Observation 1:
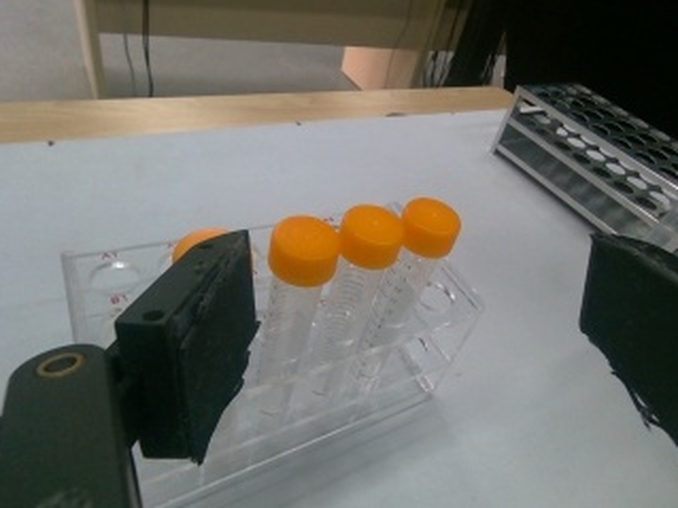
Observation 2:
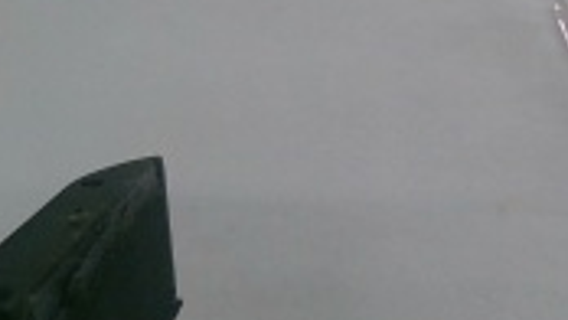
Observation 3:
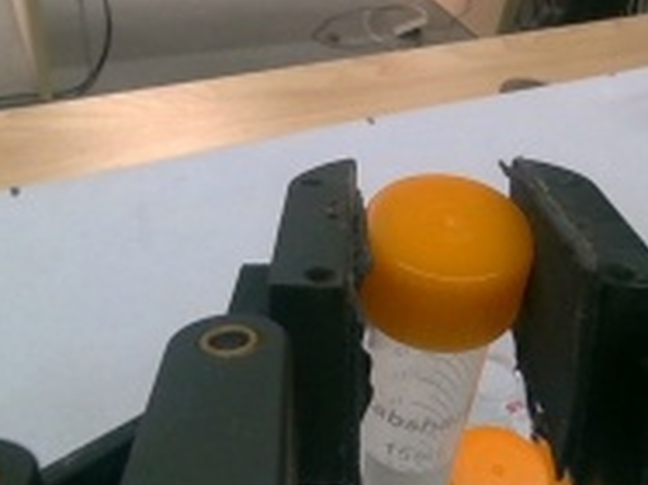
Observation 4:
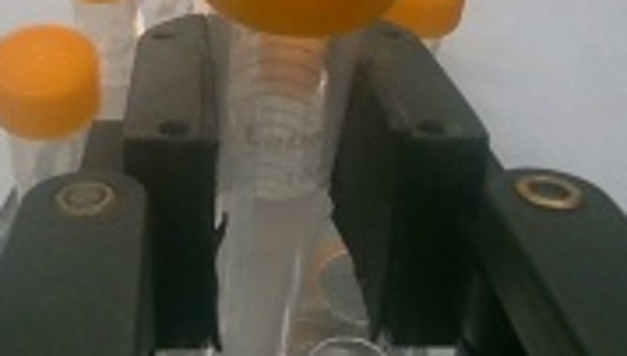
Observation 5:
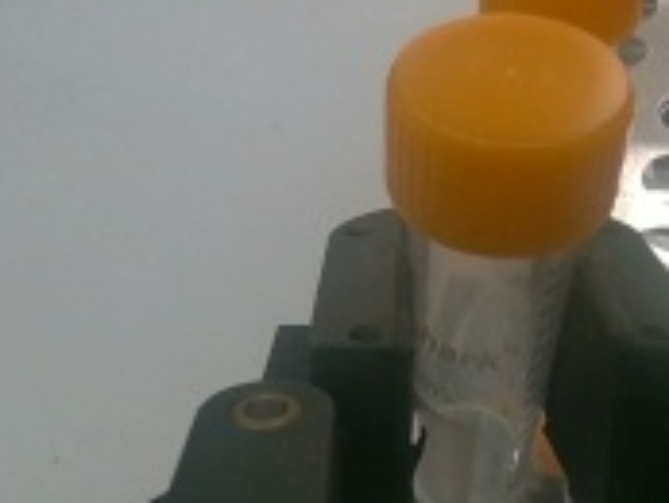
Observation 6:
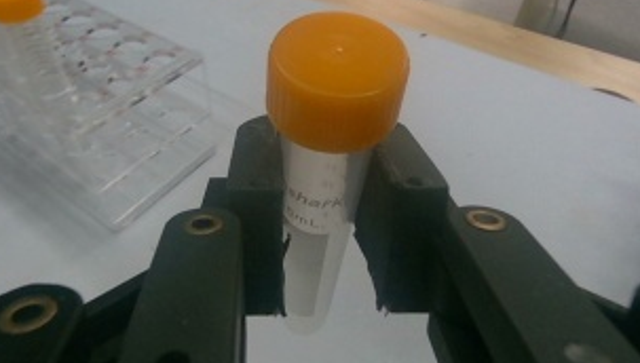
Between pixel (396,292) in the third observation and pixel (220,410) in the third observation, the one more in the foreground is pixel (220,410) in the third observation.
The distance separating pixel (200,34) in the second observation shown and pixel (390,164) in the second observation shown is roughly 2.9 inches.
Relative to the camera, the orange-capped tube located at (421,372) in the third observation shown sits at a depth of 4.0 inches.
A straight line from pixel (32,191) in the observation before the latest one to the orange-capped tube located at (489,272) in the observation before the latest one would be 10.1 inches long.
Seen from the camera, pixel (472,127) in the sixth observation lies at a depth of 12.4 inches.
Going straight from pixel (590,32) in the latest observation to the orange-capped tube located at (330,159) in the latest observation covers 81.8 inches.
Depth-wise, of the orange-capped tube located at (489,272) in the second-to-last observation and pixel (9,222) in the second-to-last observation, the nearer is the orange-capped tube located at (489,272) in the second-to-last observation.
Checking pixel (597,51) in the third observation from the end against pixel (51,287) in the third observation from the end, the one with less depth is pixel (51,287) in the third observation from the end.
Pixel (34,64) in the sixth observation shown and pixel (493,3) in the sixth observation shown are 80.1 inches apart.
